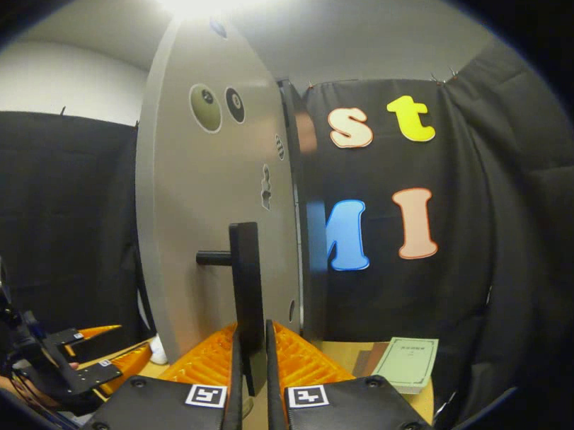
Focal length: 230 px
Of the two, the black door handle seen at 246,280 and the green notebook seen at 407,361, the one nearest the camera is the black door handle.
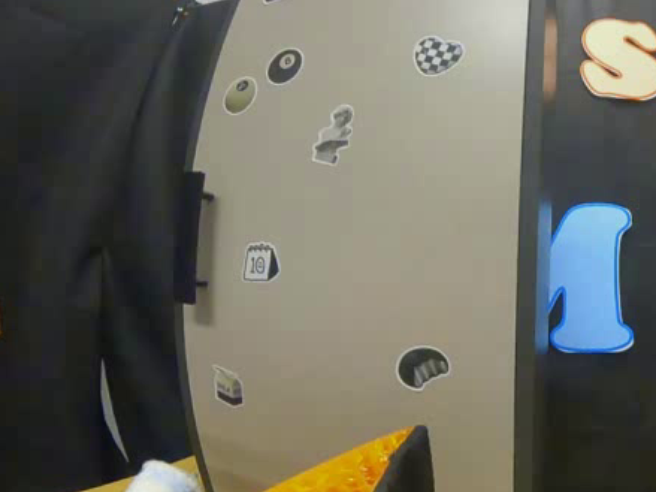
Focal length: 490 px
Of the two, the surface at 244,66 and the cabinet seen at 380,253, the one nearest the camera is the cabinet seen at 380,253.
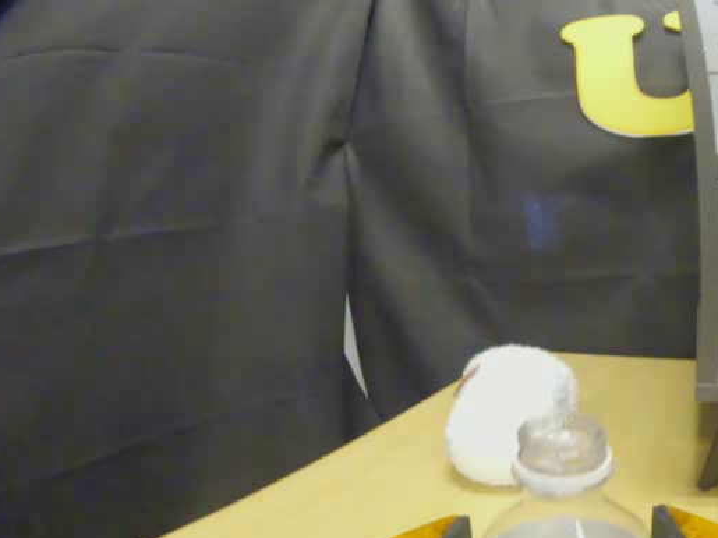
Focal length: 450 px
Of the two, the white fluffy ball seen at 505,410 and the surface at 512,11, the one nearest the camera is the white fluffy ball seen at 505,410.
